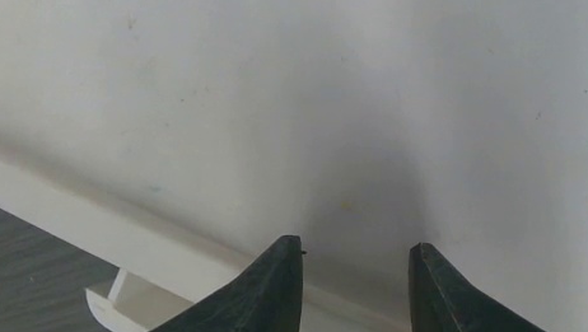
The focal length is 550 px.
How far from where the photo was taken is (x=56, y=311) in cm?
45.4

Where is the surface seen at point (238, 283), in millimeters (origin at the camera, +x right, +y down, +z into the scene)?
(-11, 23, 110)

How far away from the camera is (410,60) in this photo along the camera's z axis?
0.146 metres

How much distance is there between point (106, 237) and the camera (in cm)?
16.1

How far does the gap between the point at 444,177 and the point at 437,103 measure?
20mm

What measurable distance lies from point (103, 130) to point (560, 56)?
0.130m

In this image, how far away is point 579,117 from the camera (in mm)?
135

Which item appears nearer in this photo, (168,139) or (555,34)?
(555,34)

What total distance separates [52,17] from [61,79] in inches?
0.72

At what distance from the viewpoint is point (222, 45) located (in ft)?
0.522

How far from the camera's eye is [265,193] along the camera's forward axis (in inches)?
6.21

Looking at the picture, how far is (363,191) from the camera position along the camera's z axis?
0.151m

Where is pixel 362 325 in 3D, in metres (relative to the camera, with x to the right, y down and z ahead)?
(0.018, 0.042, 0.144)

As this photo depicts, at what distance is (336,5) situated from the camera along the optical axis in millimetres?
150

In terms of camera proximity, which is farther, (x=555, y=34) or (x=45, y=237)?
(x=45, y=237)

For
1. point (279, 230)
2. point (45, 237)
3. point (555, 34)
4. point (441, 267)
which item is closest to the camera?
point (441, 267)

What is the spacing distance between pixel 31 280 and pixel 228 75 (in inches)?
14.69

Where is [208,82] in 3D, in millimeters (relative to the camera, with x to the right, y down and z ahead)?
(-24, -24, 161)

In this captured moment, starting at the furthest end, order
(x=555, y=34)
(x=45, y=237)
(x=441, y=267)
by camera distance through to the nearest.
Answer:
(x=45, y=237) → (x=555, y=34) → (x=441, y=267)

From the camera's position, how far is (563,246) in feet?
0.451

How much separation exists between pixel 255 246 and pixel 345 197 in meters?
0.030

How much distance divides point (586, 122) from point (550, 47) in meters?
0.022

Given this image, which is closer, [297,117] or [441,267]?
[441,267]
